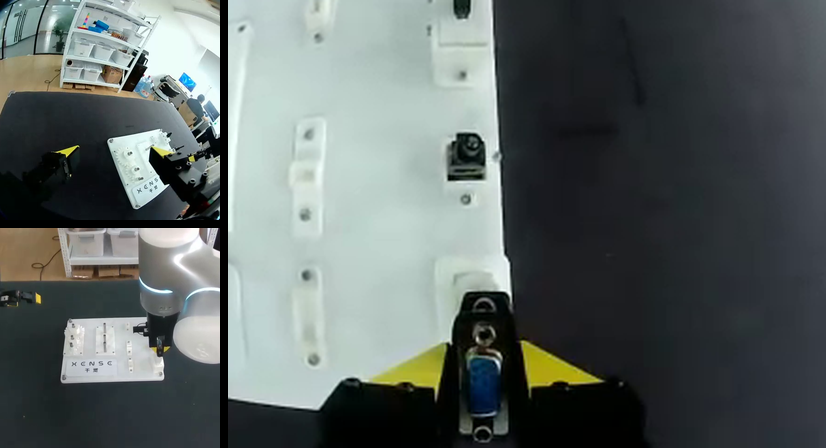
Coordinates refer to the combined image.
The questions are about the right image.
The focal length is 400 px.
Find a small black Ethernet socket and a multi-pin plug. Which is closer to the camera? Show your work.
Small black Ethernet socket: at (467, 157), depth ≈ 16.5 cm
Multi-pin plug: at (482, 383), depth ≈ 9.6 cm
Compare the depths: 9.6 < 16.5
Closer: multi-pin plug
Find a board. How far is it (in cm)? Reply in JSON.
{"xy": [373, 161], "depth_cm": 18.4}
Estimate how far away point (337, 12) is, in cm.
18.9
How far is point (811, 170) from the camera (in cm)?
22.8
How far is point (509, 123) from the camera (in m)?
0.20
